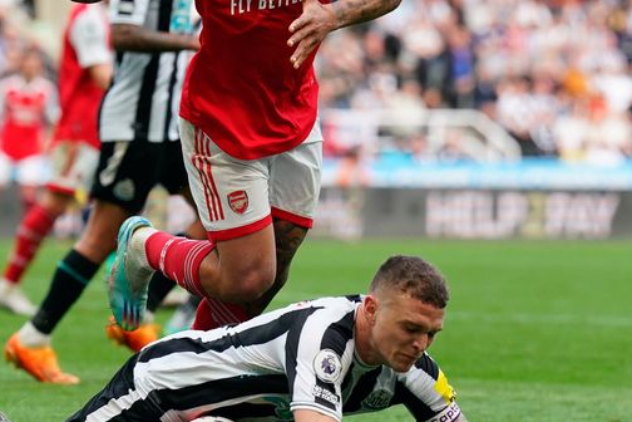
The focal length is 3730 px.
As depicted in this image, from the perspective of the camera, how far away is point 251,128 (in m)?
14.3

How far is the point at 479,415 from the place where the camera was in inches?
690

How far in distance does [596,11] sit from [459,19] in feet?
14.1

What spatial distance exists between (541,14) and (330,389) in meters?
54.0

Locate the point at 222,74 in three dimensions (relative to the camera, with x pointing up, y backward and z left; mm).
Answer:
(512, -14047, 352)

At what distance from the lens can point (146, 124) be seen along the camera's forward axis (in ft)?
64.3

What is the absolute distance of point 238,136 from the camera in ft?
46.6

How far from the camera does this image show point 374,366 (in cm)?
1156

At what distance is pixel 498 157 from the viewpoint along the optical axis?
191ft

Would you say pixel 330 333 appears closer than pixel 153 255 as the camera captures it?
Yes

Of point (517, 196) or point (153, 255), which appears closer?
point (153, 255)

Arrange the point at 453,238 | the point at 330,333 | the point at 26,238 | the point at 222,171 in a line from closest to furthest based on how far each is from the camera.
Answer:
the point at 330,333 < the point at 222,171 < the point at 26,238 < the point at 453,238

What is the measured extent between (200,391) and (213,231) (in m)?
2.56

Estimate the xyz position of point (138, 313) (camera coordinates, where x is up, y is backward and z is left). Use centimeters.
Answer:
(-42, -1539, 73)

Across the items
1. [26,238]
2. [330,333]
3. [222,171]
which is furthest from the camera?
[26,238]

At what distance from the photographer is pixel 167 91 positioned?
1974cm

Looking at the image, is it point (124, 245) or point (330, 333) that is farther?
point (124, 245)

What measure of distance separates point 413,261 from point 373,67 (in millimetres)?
48936

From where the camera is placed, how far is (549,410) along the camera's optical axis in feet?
59.1

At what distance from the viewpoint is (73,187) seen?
83.4ft

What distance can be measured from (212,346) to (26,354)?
6.95 metres

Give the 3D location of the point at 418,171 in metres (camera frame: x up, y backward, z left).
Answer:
(0.58, -54.46, -1.49)

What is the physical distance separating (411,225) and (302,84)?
39.4 m
